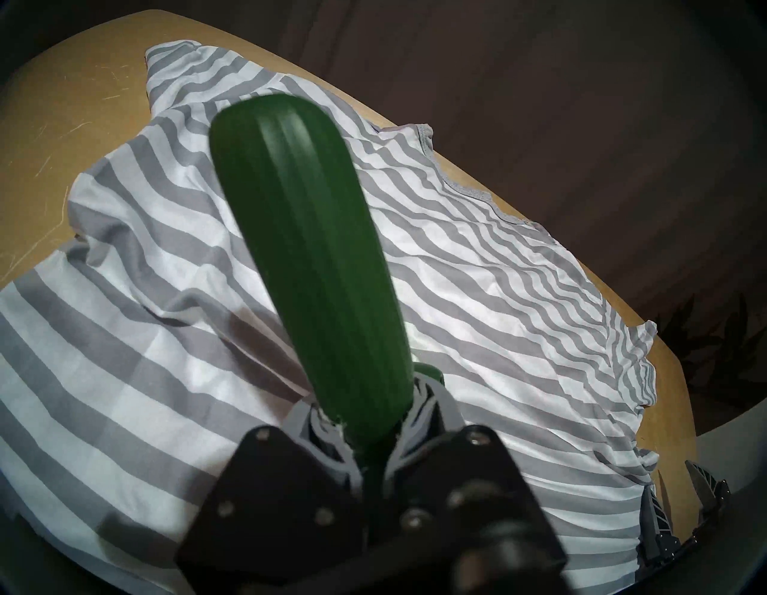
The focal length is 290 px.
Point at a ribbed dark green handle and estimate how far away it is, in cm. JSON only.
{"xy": [286, 172], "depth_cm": 6.0}
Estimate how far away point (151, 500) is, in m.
0.088
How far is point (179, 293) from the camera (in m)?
0.132
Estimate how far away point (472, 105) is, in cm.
81.4
